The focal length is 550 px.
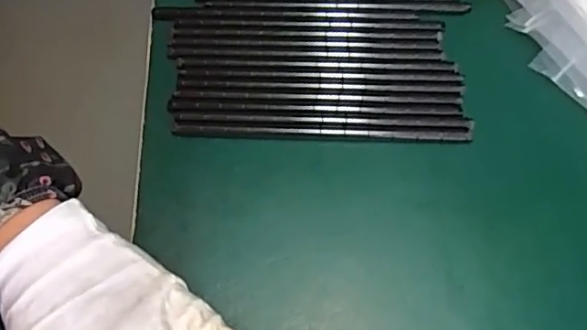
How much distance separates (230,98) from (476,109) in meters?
0.147

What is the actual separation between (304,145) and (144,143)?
3.74 inches

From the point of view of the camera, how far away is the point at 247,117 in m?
0.328

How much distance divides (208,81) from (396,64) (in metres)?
0.117

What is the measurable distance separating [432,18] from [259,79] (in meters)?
0.122

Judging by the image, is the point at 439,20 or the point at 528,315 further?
the point at 439,20

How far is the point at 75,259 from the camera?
10.41 inches

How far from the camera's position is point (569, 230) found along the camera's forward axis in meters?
0.319

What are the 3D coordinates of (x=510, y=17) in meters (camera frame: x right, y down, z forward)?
(0.141, -0.097, 0.370)

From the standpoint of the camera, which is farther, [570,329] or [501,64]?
[501,64]

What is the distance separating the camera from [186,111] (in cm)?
32.9

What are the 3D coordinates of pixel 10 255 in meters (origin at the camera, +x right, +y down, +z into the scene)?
(-0.137, 0.044, 0.258)

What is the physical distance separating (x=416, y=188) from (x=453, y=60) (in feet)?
0.294

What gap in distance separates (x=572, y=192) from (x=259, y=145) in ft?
0.591

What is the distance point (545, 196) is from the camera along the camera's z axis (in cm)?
32.5

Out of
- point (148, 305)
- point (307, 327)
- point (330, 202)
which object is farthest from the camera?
point (330, 202)

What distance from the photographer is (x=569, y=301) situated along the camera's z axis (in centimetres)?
30.2

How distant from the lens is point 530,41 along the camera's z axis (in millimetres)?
355

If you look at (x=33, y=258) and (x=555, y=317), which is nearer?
(x=33, y=258)

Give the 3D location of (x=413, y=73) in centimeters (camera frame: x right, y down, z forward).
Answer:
(7.3, -5.7, 34.5)

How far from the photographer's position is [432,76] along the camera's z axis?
1.130ft

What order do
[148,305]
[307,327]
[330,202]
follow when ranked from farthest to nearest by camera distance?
[330,202], [307,327], [148,305]

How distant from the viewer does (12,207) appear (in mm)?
267
